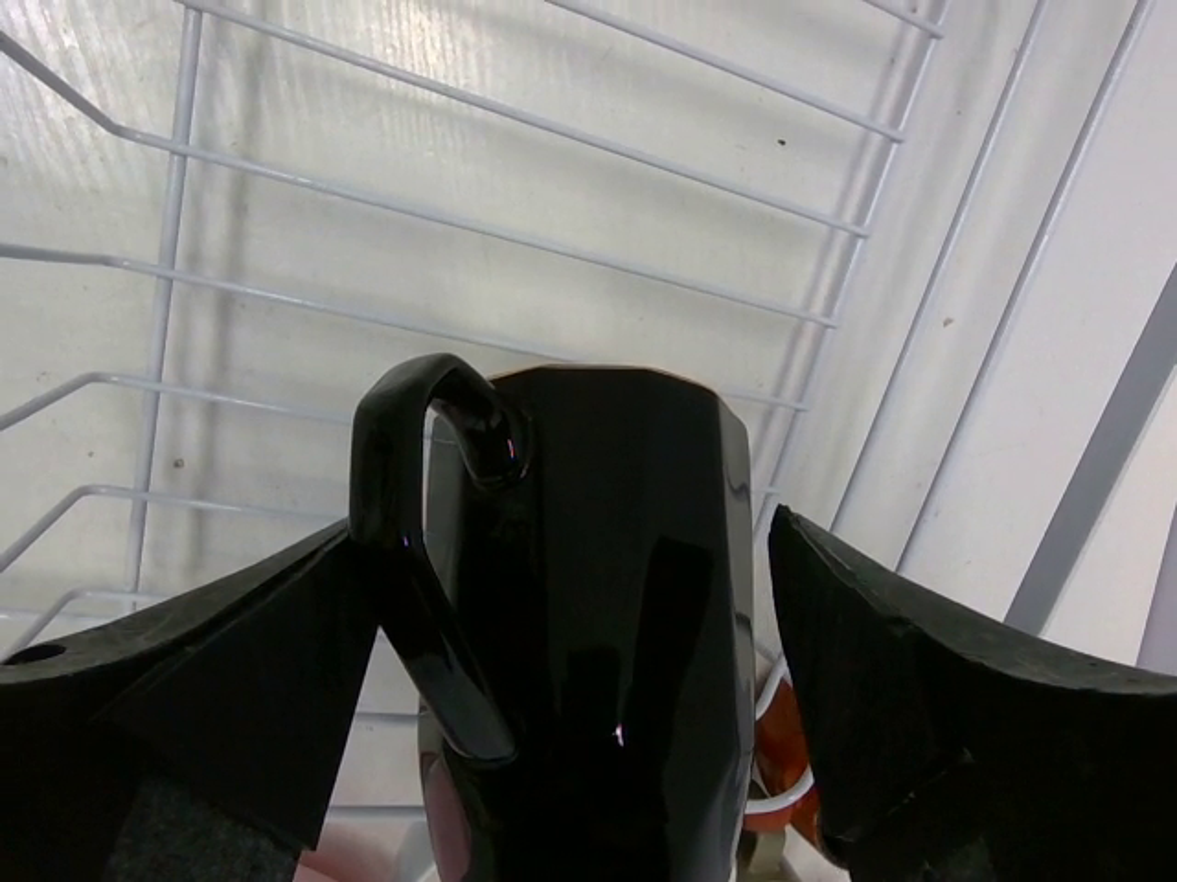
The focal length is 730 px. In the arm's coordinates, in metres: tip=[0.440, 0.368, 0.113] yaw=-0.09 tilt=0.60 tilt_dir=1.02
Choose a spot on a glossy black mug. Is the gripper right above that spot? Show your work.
Glossy black mug: pixel (571, 623)
Going straight down, the gripper lands at: (577, 527)
Gap right in the image: about -0.005 m
Gap up in the image: about -0.015 m
Image right, in the arm's axes = (cos(yaw), sin(yaw)) = (cos(-0.09), sin(-0.09)) = (0.996, -0.090)
Image up, in the arm's axes = (-sin(yaw), cos(yaw)) = (0.090, 0.996)
Move = gap right * image right + gap up * image up = -0.005 * (0.996, -0.090) + (-0.015) * (0.090, 0.996) = (-0.006, -0.014) m
New position = tip + move = (0.440, 0.368) + (-0.006, -0.014) = (0.434, 0.354) m
Distance to move = sqrt((-0.006)^2 + (-0.014)^2) = 0.015 m
Lined up (within 0.02 m)? 0.015 < 0.02, so yes
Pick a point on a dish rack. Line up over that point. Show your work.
Dish rack: pixel (675, 188)
Going straight down, the gripper lands at: (577, 527)
Gap right in the image: about 0.056 m
Gap up in the image: about 0.065 m
Image right, in the arm's axes = (cos(yaw), sin(yaw)) = (cos(-0.09), sin(-0.09)) = (0.996, -0.090)
Image up, in the arm's axes = (-sin(yaw), cos(yaw)) = (0.090, 0.996)
Move = gap right * image right + gap up * image up = 0.056 * (0.996, -0.090) + 0.065 * (0.090, 0.996) = (0.062, 0.060) m
New position = tip + move = (0.440, 0.368) + (0.062, 0.060) = (0.502, 0.428) m
Distance to move = sqrt(0.062^2 + 0.060^2) = 0.086 m
Already lined up (within 0.02 m)? 0.086 >= 0.02, so no
